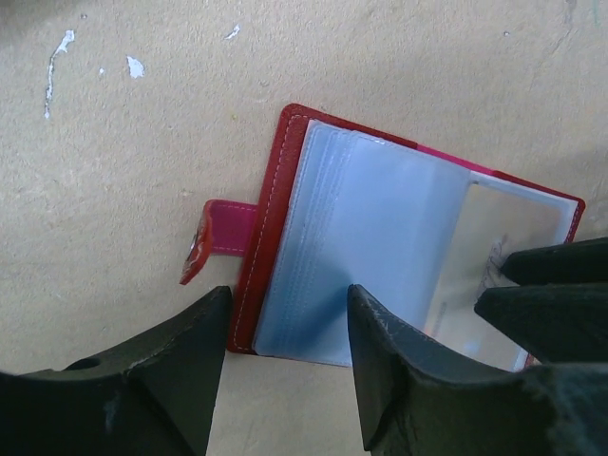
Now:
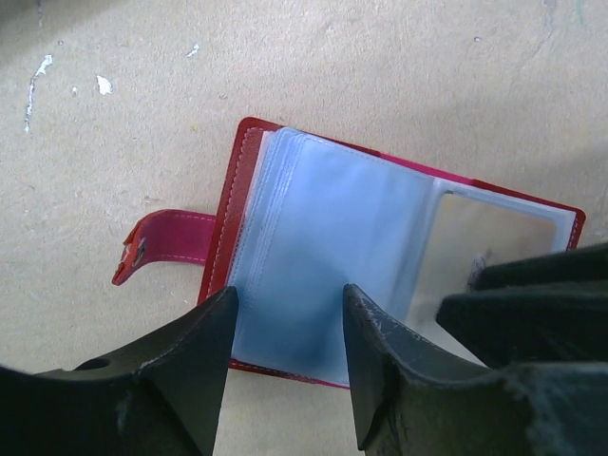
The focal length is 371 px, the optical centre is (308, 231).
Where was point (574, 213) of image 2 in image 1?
[576, 202]
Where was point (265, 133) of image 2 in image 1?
[310, 122]
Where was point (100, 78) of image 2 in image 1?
[130, 59]
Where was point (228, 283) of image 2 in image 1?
[274, 275]
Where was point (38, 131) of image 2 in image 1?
[60, 118]
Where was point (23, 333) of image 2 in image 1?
[50, 338]
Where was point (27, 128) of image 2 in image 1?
[47, 114]
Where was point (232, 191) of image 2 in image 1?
[275, 181]
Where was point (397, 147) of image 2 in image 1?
[430, 139]
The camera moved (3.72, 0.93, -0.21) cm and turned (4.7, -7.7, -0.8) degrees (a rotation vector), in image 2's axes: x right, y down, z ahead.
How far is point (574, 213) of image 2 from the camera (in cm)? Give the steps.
Same point in image 1: (576, 202)
Lens distortion: small
Without the rotation = (576, 202) rotated by (-4.7, 7.7, 0.8) degrees = (660, 235)
Shift in x = 660 − 574 = 86 px
Pixels from centre = 660 − 308 = 352 px
Depth = (focal length × move right − pixels from centre × move ahead) / shift = (371 × 3.72 − 352 × (-0.21)) / 86 = (1380.12 − (-73.92)) / 86 = 1454.04 / 86 = 16.9 cm
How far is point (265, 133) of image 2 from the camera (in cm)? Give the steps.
Same point in image 1: (310, 122)
Lens distortion: small
Without the rotation = (310, 122) rotated by (-4.7, 7.7, 0.8) degrees = (361, 154)
Shift in x = 361 − 265 = 96 px
Pixels from centre = 361 − 308 = 53 px
Depth = (focal length × move right − pixels from centre × move ahead) / shift = (371 × 3.72 − 53 × (-0.21)) / 96 = (1380.12 − (-11.13)) / 96 = 1391.25 / 96 = 14.5 cm
